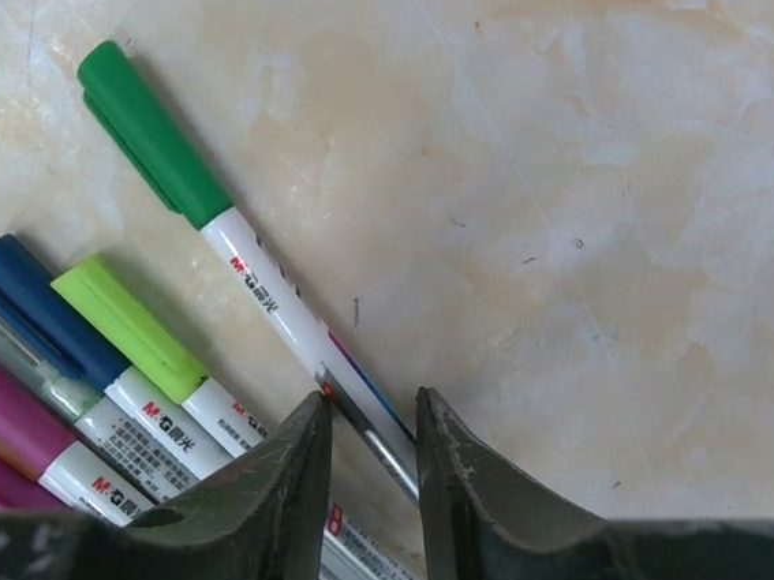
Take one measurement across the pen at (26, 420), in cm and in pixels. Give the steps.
Actual size ≈ 1.2 cm
Edge pixels: (4, 445), (41, 405)
Apparent size = sqrt((41 - 4)^2 + (445 - 405)^2) = 54 px
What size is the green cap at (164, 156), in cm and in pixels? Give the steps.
Actual size ≈ 4.2 cm
Edge pixels: (87, 56), (212, 218)
Apparent size = sqrt((212 - 87)^2 + (218 - 56)^2) = 205 px
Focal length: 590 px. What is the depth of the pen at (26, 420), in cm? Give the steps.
Depth = focal length * actual size / apparent size = 590 * 1.2 / 54 = 13.1 cm
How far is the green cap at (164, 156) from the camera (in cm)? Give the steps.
Depth = focal length * actual size / apparent size = 590 * 4.2 / 205 = 12.1 cm
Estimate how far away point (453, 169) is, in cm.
13.7
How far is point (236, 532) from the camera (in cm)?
6.4
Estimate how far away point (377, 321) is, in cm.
14.6
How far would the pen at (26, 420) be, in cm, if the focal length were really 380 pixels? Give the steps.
Depth = focal length * actual size / apparent size = 380 * 1.2 / 54 = 8.4 cm
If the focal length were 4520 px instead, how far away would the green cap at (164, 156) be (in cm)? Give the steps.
Depth = focal length * actual size / apparent size = 4520 * 4.2 / 205 = 92.6 cm
